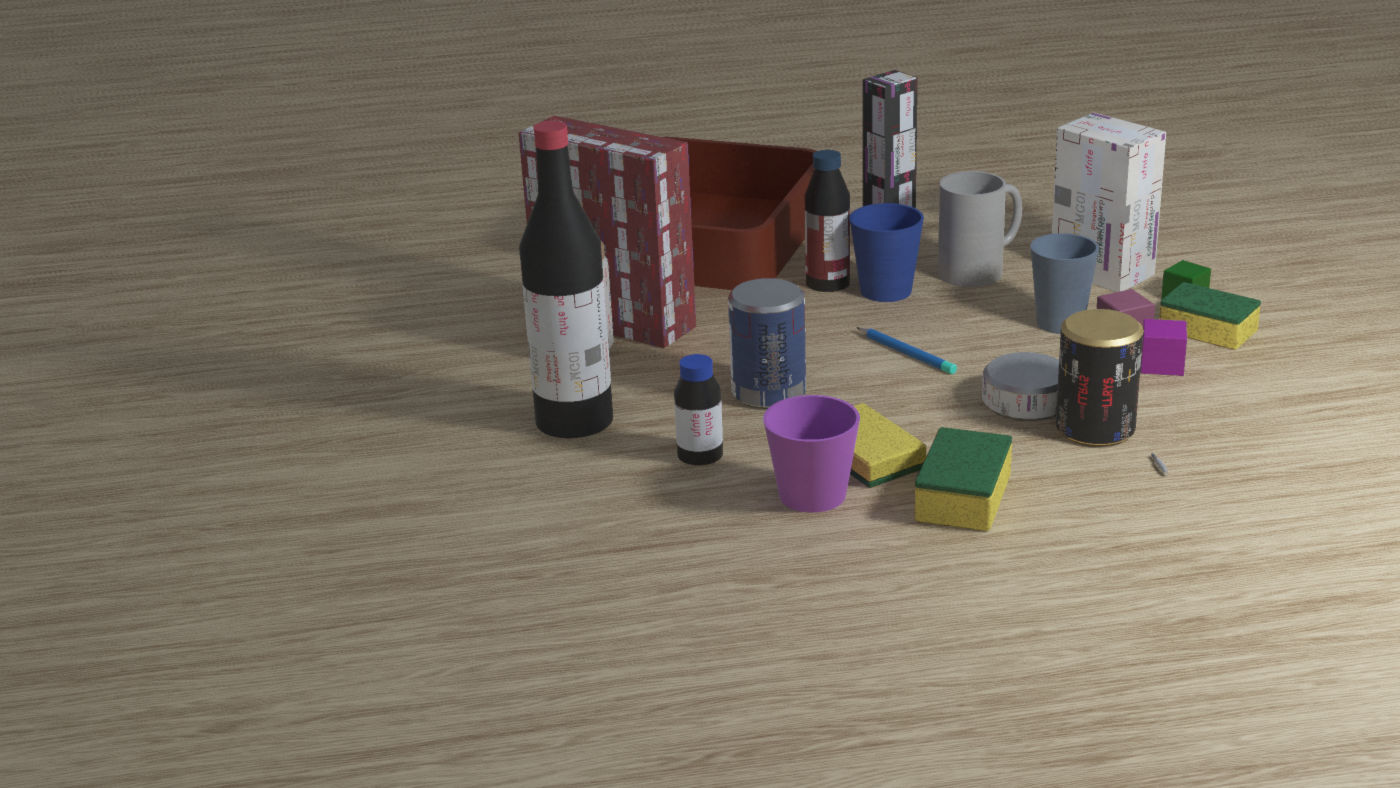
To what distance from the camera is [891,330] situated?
1.95 metres

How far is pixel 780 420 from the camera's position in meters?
1.66

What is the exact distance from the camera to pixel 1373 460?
5.504 feet

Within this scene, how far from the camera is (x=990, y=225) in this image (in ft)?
6.59

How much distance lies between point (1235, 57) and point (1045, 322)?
3.188 ft

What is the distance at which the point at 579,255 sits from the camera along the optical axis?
1.69 meters

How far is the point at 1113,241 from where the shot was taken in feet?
6.53

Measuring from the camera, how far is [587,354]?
5.708 ft

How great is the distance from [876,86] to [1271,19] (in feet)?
3.61

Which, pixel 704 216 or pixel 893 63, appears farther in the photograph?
pixel 893 63

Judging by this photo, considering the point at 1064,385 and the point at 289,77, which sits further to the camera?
the point at 289,77

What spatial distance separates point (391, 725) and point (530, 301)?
47.5 cm

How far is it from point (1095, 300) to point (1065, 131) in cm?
18.4

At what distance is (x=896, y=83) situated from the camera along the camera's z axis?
203.0cm

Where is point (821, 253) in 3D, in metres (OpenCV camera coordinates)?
(0.133, -0.153, 2.024)

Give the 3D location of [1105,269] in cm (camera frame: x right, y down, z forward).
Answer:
(44.0, -13.5, 201.3)

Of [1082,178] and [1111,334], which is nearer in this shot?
[1111,334]
